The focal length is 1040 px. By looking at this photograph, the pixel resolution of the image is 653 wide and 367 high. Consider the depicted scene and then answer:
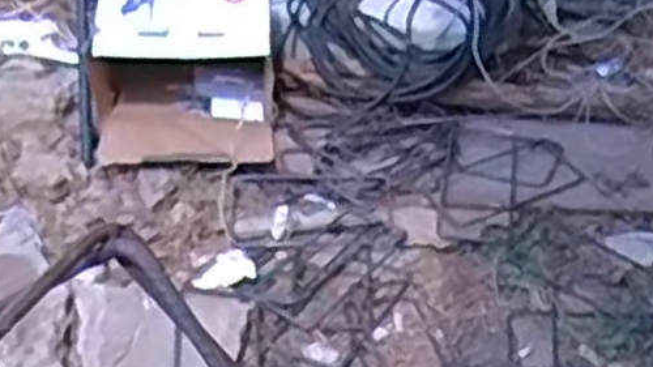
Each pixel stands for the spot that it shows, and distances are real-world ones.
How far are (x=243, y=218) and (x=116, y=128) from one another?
0.208 metres

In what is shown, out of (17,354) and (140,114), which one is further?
(140,114)

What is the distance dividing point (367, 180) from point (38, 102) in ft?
1.504

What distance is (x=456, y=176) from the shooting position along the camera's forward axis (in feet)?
4.277

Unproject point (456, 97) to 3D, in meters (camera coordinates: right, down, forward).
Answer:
(0.170, -0.113, 1.351)

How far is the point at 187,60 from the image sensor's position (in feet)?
4.197

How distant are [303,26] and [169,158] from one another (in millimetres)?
316

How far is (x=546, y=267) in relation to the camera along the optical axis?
46.44 inches

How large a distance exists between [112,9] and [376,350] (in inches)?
21.46

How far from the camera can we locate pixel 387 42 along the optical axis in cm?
139.5

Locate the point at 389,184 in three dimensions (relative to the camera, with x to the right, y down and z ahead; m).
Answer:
(0.077, 0.002, 1.263)

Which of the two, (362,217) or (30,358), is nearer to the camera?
(30,358)

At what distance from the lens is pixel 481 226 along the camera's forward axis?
1239 millimetres

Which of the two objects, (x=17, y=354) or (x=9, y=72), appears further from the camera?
(x=9, y=72)

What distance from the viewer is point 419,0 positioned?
4.764ft

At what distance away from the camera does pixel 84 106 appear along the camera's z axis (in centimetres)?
131.0

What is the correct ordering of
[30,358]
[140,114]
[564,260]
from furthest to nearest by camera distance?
[140,114] → [564,260] → [30,358]

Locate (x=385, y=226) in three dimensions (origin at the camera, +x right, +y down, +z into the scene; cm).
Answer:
(7.1, 5.1, 123.6)

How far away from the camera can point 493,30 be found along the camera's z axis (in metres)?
1.408

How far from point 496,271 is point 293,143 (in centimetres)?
31.3

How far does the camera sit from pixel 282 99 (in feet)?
4.605

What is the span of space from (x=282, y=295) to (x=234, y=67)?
12.78 inches

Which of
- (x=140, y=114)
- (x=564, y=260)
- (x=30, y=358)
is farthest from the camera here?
(x=140, y=114)
